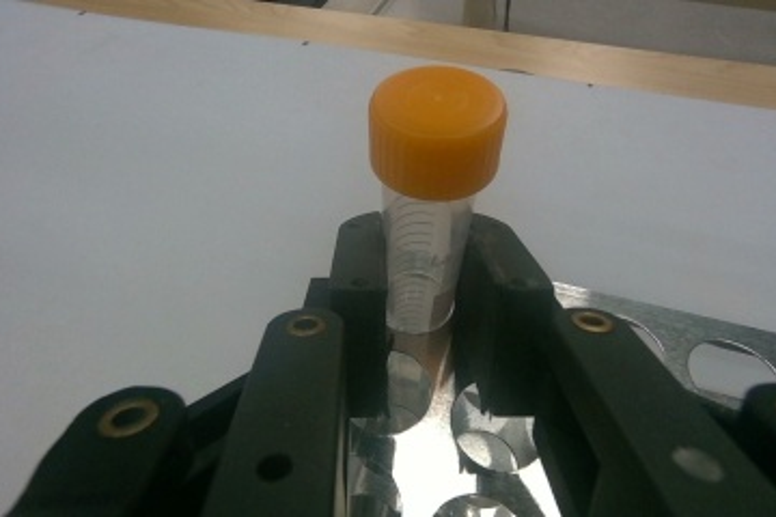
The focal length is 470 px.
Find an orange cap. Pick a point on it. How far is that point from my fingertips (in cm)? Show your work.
Where the fingertips would meet: pixel (424, 285), depth ≈ 11.2 cm
Orange cap: pixel (436, 106), depth ≈ 6.5 cm
Ahead = object depth − fingertip depth = 6.5 − 11.2 = -4.7 cm
Right of the fingertips ≈ -0.2 cm
Down from the fingertips ≈ -2.7 cm
Distance = √(ahead² + right² + down²) = √((-4.7)² + (-0.2)² + (-2.7)²) = 5.4 cm
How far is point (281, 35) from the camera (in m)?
0.395
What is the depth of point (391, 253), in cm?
8.5
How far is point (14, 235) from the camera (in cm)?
22.6
